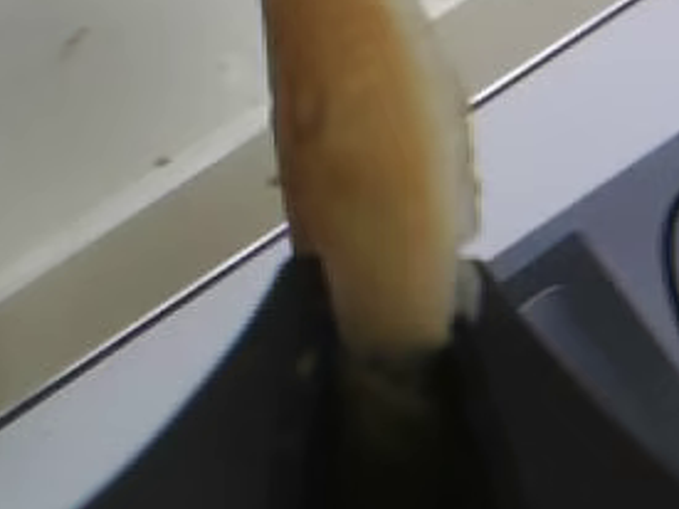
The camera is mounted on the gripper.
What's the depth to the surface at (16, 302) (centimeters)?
26.0
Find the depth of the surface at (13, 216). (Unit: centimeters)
25.3
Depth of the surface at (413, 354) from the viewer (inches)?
4.0
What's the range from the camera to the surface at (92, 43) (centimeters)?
24.0
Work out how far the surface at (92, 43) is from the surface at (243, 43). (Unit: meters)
0.031
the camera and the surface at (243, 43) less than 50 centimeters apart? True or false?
True.
